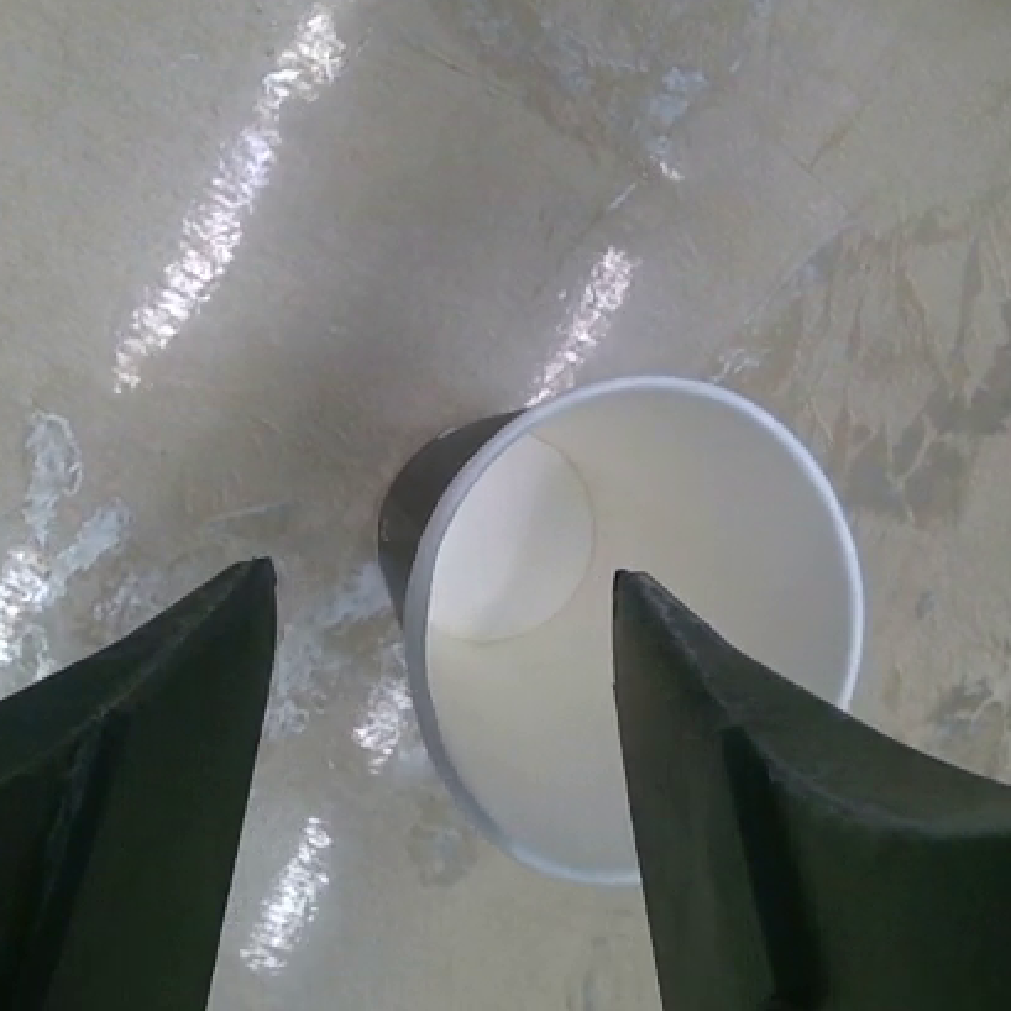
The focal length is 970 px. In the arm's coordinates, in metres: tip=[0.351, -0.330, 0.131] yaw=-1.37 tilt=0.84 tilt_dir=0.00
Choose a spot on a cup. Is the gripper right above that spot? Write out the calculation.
Cup: at (552, 695)
Going straight down, the gripper lands at: (425, 575)
Error right in the image ≈ 0.053 m
Error up in the image ≈ -0.053 m
Image right, in the arm's axes = (cos(yaw), sin(yaw)) = (cos(-1.37), sin(-1.37)) = (0.199, -0.980)
Image up, in the arm's axes = (-sin(yaw), cos(yaw)) = (0.980, 0.199)
Move = error right · image right + error up · image up = 0.053 · (0.199, -0.980) + (-0.053) · (0.980, 0.199) = (-0.041, -0.062) m
New position = tip + move = (0.351, -0.330) + (-0.041, -0.062) = (0.310, -0.392) m
Length of the move = √((-0.041)² + (-0.062)²) = 0.074 m
Lined up (within 0.02 m)? 0.074 ≥ 0.02, so no
